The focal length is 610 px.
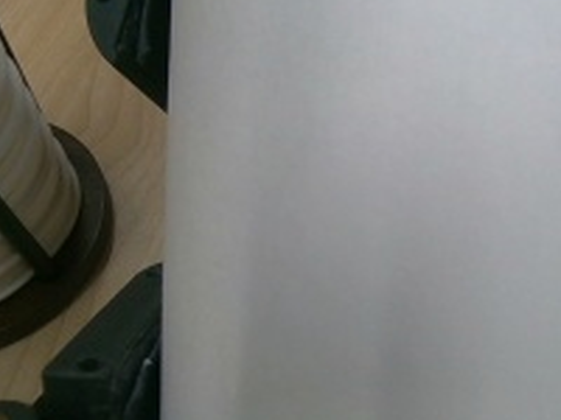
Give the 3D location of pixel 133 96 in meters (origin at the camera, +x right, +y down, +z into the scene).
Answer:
(-0.065, -0.051, 0.290)

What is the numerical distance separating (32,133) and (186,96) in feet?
0.49

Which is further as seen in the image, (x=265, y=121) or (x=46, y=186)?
(x=46, y=186)

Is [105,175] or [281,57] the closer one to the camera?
[281,57]

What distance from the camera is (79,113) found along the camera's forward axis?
285 millimetres

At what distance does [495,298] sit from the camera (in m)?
0.05

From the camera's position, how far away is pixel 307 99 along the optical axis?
0.200ft

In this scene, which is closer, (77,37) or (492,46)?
(492,46)

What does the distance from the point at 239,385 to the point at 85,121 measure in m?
0.24

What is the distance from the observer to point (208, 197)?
0.07 m

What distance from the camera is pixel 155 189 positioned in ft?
0.85

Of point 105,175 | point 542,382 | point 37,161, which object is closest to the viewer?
point 542,382

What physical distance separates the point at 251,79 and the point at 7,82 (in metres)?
0.15

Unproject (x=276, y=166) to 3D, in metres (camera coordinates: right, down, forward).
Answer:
(0.000, -0.004, 0.062)

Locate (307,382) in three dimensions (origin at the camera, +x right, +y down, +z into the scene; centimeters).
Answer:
(0.3, 1.7, 5.7)

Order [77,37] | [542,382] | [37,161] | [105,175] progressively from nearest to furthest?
[542,382]
[37,161]
[105,175]
[77,37]

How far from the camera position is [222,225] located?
0.213ft

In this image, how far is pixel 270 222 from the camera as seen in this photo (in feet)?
0.20

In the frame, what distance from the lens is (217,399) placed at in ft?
0.20

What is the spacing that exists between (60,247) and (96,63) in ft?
0.36

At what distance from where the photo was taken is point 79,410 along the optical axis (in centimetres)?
6.9
